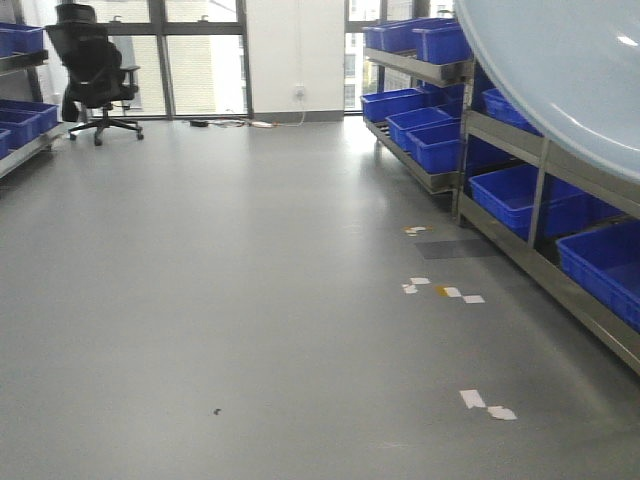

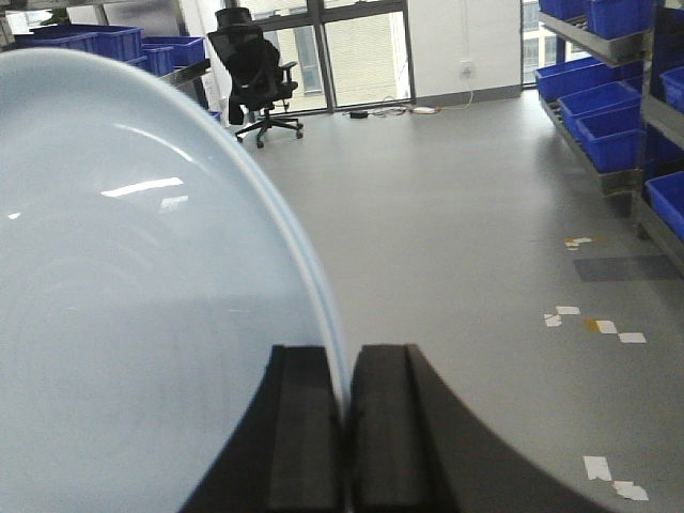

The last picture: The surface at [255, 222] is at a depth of 136 mm.
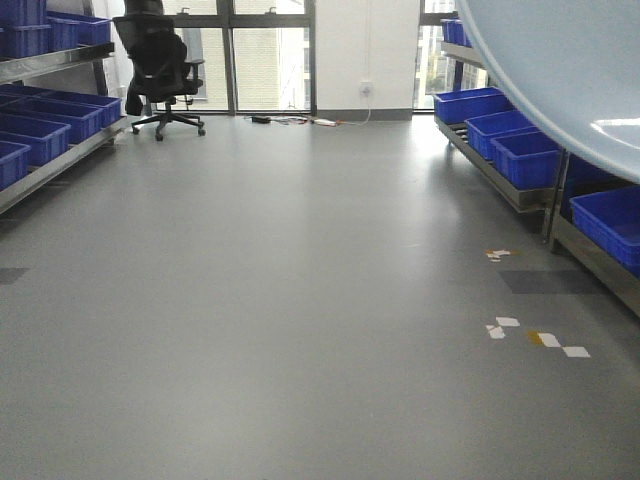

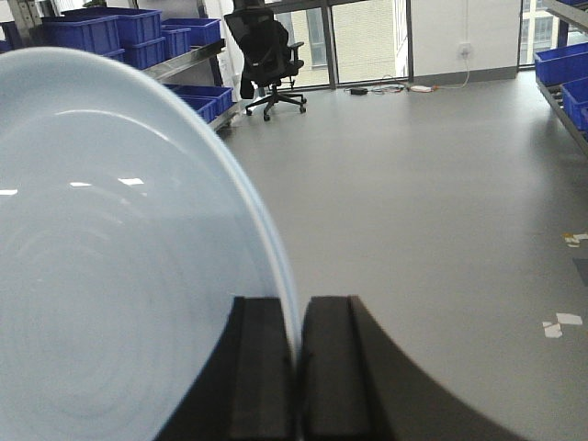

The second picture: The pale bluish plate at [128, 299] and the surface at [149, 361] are 19 mm apart.
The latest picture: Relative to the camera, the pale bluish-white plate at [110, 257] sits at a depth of 151 mm.
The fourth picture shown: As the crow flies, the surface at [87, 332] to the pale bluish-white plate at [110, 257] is 28 mm.
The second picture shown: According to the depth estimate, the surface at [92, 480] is 158 mm from the camera.
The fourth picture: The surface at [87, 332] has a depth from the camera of 156 mm.
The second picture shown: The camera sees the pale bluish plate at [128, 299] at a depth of 152 mm.
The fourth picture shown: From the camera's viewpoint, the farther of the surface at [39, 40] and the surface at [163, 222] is the surface at [39, 40].
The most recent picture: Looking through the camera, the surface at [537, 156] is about 2505 mm away.
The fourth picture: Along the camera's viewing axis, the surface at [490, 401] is 1200 mm out.
